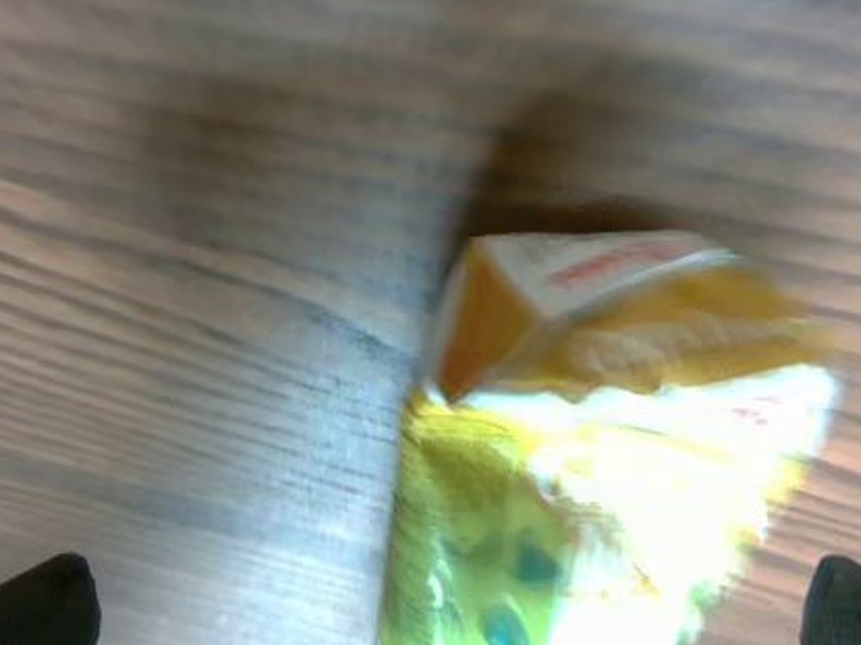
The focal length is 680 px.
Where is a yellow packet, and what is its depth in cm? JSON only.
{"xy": [623, 399], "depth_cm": 9.9}
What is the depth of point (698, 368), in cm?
9.8
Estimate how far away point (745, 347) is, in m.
0.100
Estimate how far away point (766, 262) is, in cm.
12.9
